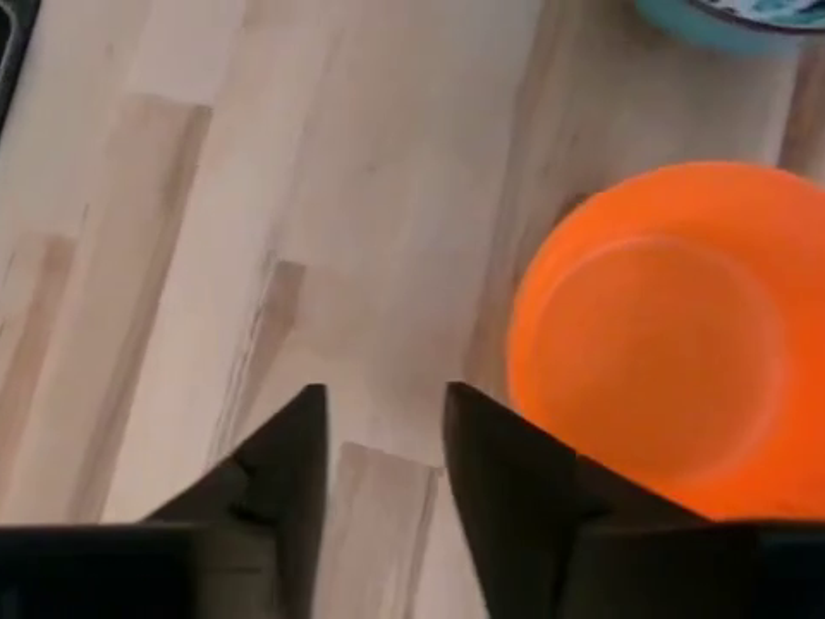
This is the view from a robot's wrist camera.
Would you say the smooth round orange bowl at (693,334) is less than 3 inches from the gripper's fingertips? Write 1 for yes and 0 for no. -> 0
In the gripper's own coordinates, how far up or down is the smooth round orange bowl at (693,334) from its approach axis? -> down: 1.0 inches
